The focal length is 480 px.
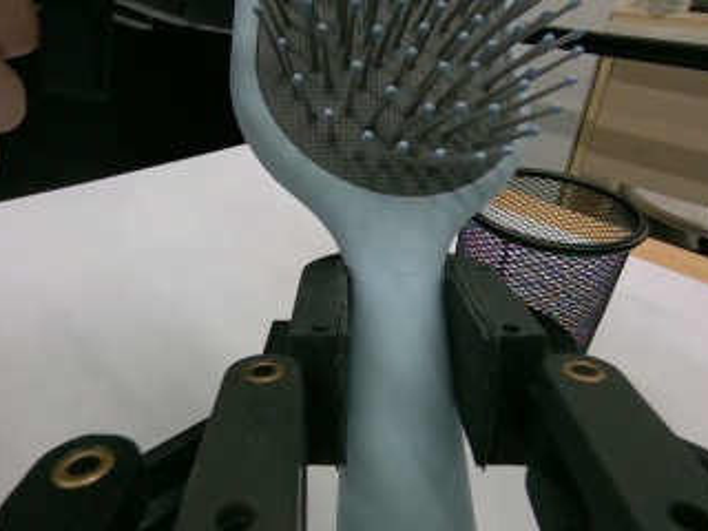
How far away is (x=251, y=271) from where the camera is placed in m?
0.350

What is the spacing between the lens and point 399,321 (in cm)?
8.9

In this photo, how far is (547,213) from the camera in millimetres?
270

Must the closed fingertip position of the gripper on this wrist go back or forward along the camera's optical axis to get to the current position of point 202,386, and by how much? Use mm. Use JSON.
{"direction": "forward", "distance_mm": 143}

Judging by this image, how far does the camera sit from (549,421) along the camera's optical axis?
65mm

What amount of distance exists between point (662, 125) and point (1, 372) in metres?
1.449

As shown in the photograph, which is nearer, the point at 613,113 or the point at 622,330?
the point at 622,330

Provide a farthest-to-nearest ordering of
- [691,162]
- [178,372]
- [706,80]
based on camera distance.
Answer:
1. [691,162]
2. [706,80]
3. [178,372]

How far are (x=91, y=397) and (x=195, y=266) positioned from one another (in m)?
0.128

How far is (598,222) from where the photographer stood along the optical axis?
9.90 inches

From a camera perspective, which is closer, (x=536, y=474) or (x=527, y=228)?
(x=536, y=474)

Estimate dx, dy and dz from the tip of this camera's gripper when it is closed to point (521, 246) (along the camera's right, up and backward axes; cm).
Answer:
(6.5, 1.7, -10.2)

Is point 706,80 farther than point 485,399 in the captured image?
Yes

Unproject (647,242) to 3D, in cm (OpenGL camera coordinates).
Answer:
(28.0, 2.2, -45.7)

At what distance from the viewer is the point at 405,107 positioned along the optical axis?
0.297 feet

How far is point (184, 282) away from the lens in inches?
13.14

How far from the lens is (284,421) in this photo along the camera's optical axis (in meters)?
0.059

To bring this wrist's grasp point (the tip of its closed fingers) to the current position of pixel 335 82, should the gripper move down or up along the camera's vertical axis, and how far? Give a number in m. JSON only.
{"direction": "up", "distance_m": 0.043}

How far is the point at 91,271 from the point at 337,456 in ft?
1.056

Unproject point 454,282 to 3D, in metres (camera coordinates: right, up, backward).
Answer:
(0.019, -0.003, -0.093)

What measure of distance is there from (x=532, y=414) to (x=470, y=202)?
4.5 centimetres

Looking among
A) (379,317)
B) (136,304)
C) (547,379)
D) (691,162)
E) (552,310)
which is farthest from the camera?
(691,162)

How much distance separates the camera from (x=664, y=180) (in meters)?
1.284

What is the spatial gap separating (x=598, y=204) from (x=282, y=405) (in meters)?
0.241

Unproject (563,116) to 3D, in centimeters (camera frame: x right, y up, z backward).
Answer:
(59.3, 42.4, -135.8)

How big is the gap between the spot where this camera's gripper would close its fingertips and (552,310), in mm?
145

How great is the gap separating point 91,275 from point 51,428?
0.134 metres
